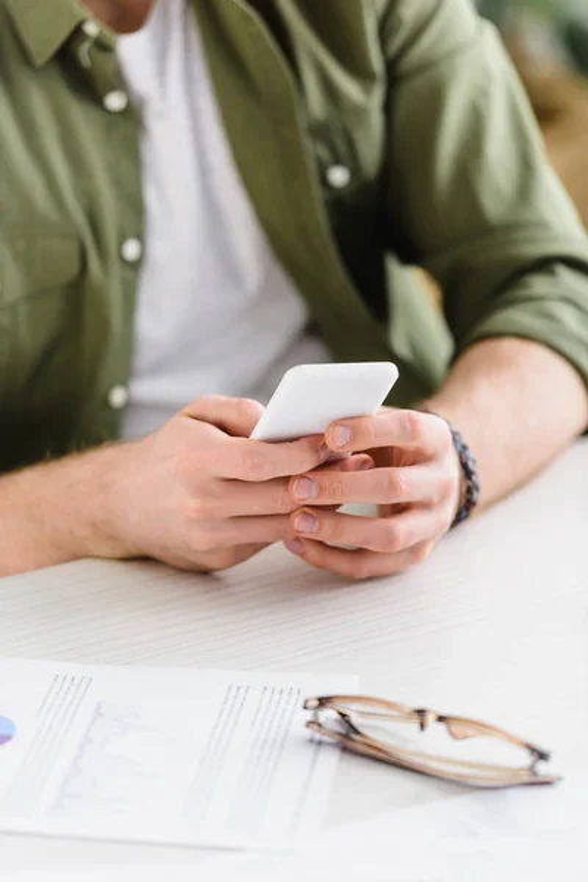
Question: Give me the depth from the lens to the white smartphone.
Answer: about 93cm

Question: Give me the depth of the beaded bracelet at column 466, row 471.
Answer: about 107cm

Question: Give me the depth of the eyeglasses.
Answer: about 85cm

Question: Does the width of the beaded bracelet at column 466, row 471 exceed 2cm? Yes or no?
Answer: no

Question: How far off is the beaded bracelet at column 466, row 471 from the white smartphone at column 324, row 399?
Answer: about 17cm

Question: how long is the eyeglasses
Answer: about 13cm

